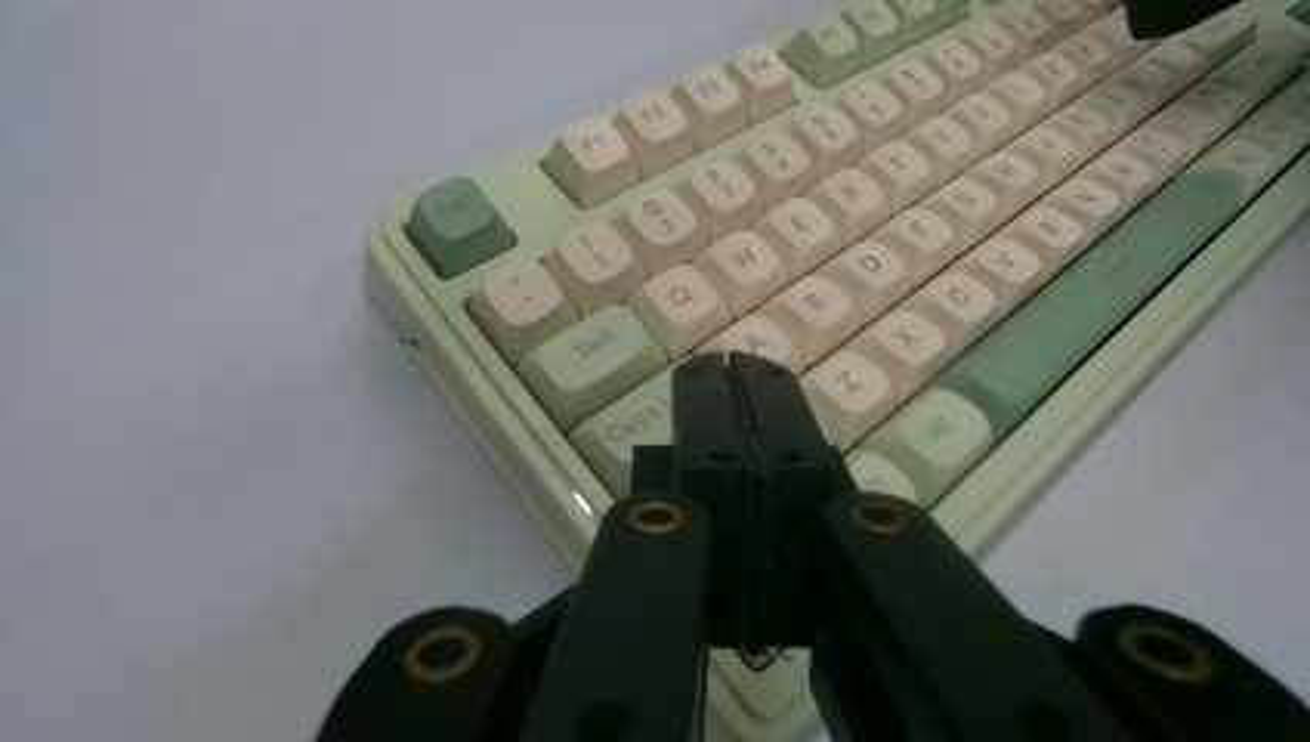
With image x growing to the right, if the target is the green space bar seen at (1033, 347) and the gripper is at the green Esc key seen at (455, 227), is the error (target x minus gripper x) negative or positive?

positive

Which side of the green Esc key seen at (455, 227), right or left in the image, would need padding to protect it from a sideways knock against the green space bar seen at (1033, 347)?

right

